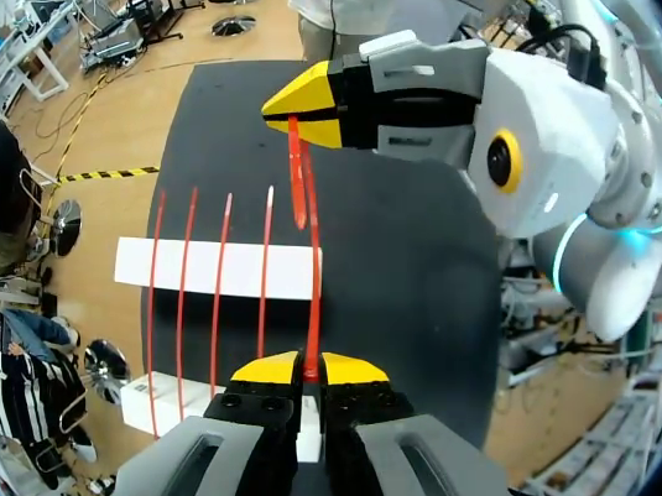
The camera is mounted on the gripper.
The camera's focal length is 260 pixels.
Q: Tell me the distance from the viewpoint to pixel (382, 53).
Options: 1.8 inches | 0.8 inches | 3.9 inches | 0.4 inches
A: 3.9 inches
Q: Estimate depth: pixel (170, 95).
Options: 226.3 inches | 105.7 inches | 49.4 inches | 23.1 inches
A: 49.4 inches
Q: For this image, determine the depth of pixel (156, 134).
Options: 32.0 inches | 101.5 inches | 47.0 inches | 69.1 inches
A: 47.0 inches
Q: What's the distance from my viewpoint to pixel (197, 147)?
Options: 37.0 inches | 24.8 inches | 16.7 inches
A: 16.7 inches
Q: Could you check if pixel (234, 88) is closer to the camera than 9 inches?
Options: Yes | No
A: No
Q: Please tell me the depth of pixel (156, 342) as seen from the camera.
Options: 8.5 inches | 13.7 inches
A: 13.7 inches
